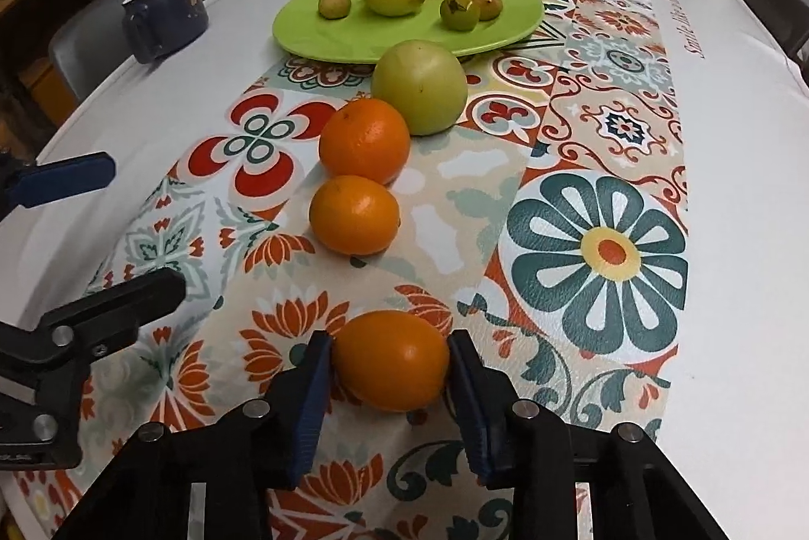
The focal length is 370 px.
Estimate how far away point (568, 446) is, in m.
0.062
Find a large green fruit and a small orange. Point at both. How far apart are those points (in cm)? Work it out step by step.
Large green fruit: pixel (418, 76), depth ≈ 15.6 cm
Small orange: pixel (389, 356), depth ≈ 10.2 cm
Gap across the image ≈ 11.1 cm
Depth gap = 15.6 - 10.2 = 5.4 cm
Total distance = √(gap across the image² + depth gap²) = √(11.1² + 5.4²) = 12.3 cm
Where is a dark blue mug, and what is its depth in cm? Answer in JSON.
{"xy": [165, 14], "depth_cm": 27.4}
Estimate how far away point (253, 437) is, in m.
0.068
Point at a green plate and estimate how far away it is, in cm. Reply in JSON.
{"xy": [356, 38], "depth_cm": 24.3}
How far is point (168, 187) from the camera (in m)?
0.195
